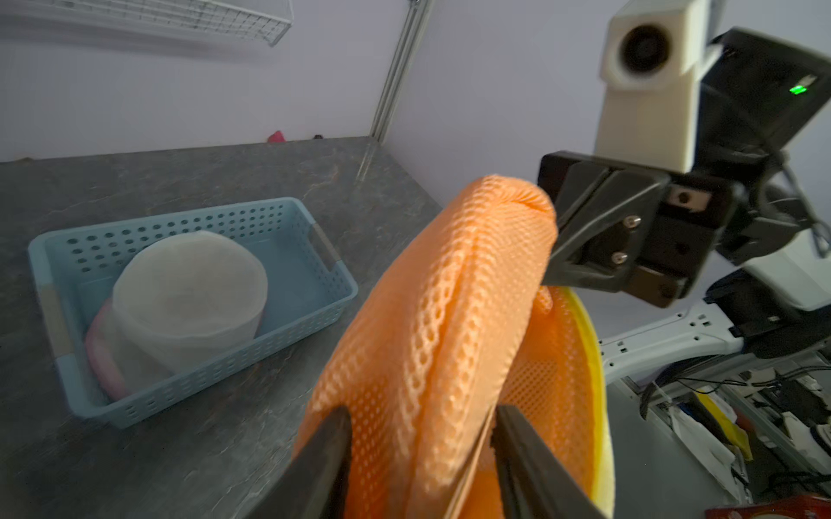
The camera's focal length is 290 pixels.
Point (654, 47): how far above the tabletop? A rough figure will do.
approx. 46 centimeters
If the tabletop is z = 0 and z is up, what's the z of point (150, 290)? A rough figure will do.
approx. 4 centimeters
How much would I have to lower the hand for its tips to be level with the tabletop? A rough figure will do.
approx. 35 centimeters
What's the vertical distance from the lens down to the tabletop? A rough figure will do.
approx. 44 centimeters
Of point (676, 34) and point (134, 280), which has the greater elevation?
point (676, 34)
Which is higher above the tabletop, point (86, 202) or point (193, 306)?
point (193, 306)
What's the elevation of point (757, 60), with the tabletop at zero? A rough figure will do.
approx. 48 centimeters
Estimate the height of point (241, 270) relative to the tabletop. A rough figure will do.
approx. 4 centimeters
